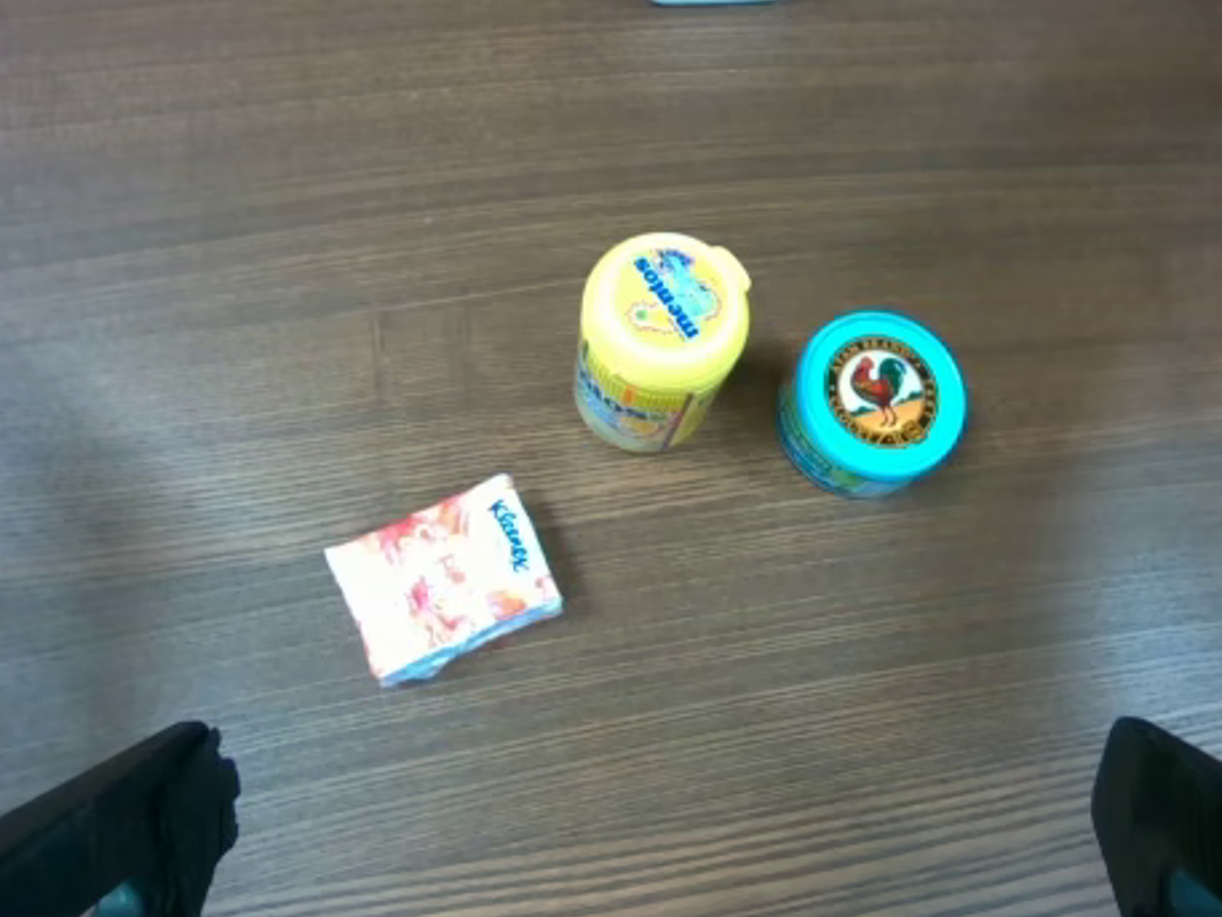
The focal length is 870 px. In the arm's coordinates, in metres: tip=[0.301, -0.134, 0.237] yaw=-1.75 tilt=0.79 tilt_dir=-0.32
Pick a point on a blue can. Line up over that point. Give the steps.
Blue can: at (873, 391)
Going straight down, the gripper lands at: (571, 754)
Error right in the image ~ 0.117 m
Error up in the image ~ 0.142 m
Image right, in the arm's axes = (cos(yaw), sin(yaw)) = (cos(-1.75), sin(-1.75)) = (-0.178, -0.984)
Image up, in the arm's axes = (-sin(yaw), cos(yaw)) = (0.984, -0.178)
Move = error right * image right + error up * image up = 0.117 * (-0.178, -0.984) + 0.142 * (0.984, -0.178) = (0.119, -0.140) m
Target = tip + move = (0.301, -0.134) + (0.119, -0.140) = (0.420, -0.274) m
Distance to move = sqrt(0.119**2 + (-0.140)**2) = 0.184 m
Lined up already (within 0.02 m)? 0.184 >= 0.02, so no
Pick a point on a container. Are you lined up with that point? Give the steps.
Container: at (667, 316)
Going straight down, the gripper lands at: (571, 754)
Error right in the image ~ 0.022 m
Error up in the image ~ 0.136 m
Image right, in the arm's axes = (cos(yaw), sin(yaw)) = (cos(-1.75), sin(-1.75)) = (-0.178, -0.984)
Image up, in the arm's axes = (-sin(yaw), cos(yaw)) = (0.984, -0.178)
Move = error right * image right + error up * image up = 0.022 * (-0.178, -0.984) + 0.136 * (0.984, -0.178) = (0.130, -0.046) m
Target = tip + move = (0.301, -0.134) + (0.130, -0.046) = (0.431, -0.180) m
Distance to move = sqrt(0.130**2 + (-0.046)**2) = 0.138 m
Lined up (within 0.02 m)? 0.138 >= 0.02, so no
